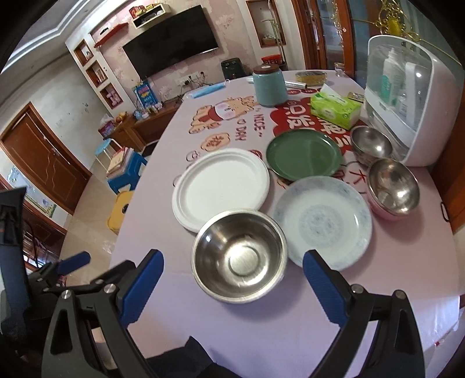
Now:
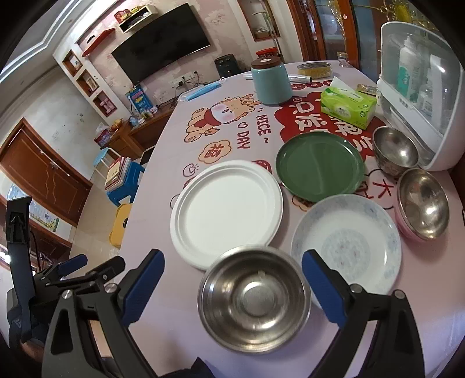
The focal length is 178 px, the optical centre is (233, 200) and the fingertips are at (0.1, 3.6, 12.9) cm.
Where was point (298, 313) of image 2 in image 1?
[277, 266]
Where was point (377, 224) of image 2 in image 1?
[350, 202]
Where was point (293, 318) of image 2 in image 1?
[273, 273]
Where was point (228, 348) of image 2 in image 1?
[216, 299]
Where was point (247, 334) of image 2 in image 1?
[233, 289]
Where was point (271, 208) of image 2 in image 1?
[259, 186]
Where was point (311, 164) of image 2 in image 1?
[296, 154]
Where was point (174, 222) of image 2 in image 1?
[176, 198]
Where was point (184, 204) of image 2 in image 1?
[186, 183]
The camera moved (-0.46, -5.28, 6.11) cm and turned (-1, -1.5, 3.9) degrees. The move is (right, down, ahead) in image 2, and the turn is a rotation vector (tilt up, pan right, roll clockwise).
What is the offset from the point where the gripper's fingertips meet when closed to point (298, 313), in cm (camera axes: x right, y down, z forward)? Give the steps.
In image 1: (277, 266)
Lens distortion: too large to triangulate
Estimated depth ≈ 17.6 cm
Right of the camera ≈ 8.0 cm
Down from the camera ≈ 13.8 cm
From the fingertips = (right, down, depth) - fingertips = (8.0, 13.8, 17.6) - (0.1, 3.6, 12.9) = (7.9, 10.2, 4.7) cm
Between the fingers? no
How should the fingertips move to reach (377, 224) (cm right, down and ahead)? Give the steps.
In image 1: (350, 202)
Lens distortion: too large to triangulate
Estimated depth ≈ 20.9 cm
Right of the camera ≈ 22.6 cm
Down from the camera ≈ 3.7 cm
From the fingertips = (right, down, depth) - fingertips = (22.6, 3.7, 20.9) - (0.1, 3.6, 12.9) = (22.5, 0.1, 8.0) cm
Between the fingers? no
